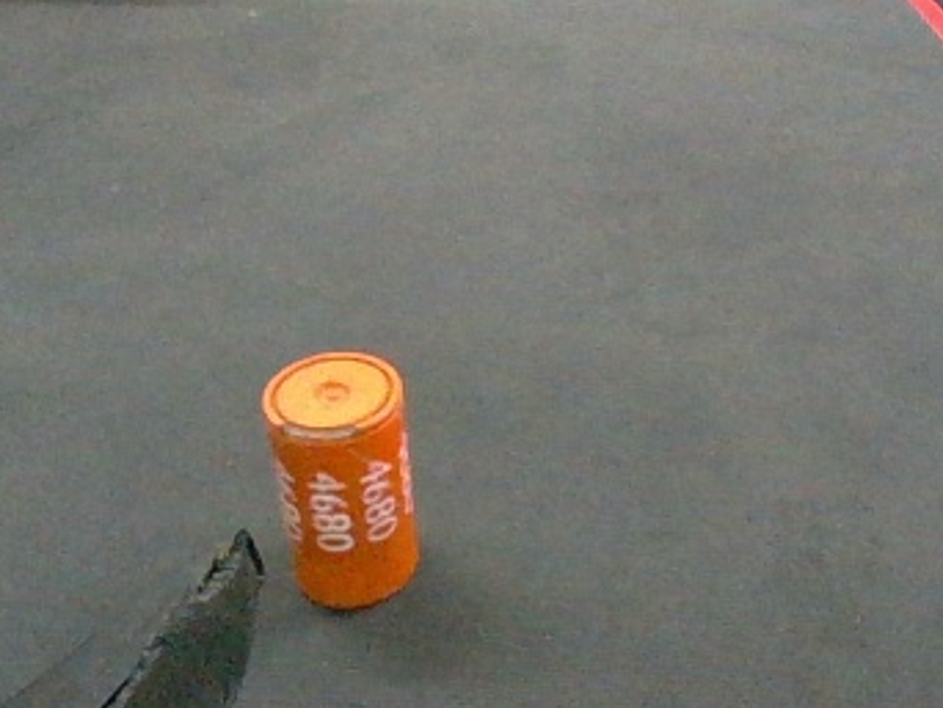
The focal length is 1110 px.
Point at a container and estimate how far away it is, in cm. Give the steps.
Position in the image: (337, 406)
Edge pixels: (328, 353), (352, 608)
Span in the image = sqrt((352 - 328)^2 + (608 - 353)^2) = 256 px
True span: about 9.1 cm
Distance = focal length * true span / span in the image = 1110 * 9.1 / 256 = 39.5 cm
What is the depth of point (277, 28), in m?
1.018
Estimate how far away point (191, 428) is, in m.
0.485
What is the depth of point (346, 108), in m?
0.845
